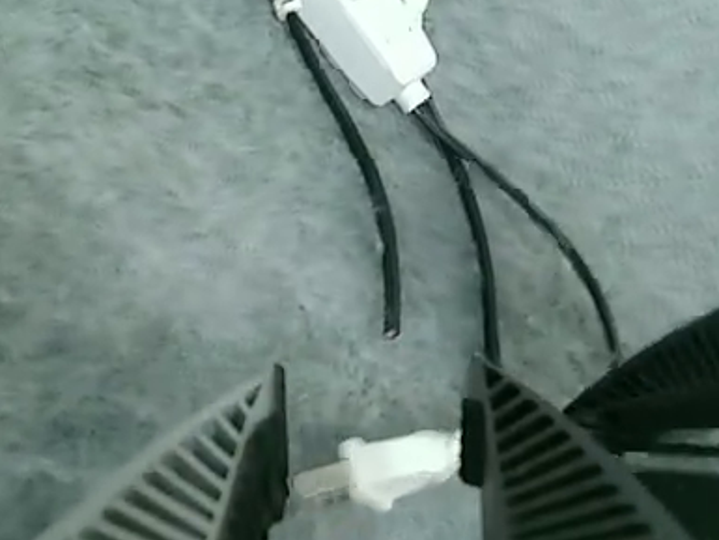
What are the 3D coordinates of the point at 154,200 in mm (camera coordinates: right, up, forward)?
(-50, 17, 208)

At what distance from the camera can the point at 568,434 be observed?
10.7cm

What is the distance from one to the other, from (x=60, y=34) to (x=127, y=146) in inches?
1.23

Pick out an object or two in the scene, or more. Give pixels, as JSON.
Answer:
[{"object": "small white two-prong plug", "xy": [380, 473]}]

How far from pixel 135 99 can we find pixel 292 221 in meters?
0.05

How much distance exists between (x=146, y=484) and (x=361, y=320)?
0.459 feet

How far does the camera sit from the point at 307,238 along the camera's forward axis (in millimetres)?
234

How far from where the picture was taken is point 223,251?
21.7cm

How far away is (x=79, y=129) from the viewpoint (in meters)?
0.20

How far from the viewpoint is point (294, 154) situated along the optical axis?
23.9 centimetres

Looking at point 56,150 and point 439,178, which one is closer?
point 56,150

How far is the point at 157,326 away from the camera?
201 mm

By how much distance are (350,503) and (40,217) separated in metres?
0.10

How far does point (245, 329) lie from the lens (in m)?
0.21

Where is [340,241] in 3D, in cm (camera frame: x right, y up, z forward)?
(-0.5, 0.8, 24.0)

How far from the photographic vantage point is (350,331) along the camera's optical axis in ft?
0.77

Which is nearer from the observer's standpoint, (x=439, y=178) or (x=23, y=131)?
(x=23, y=131)
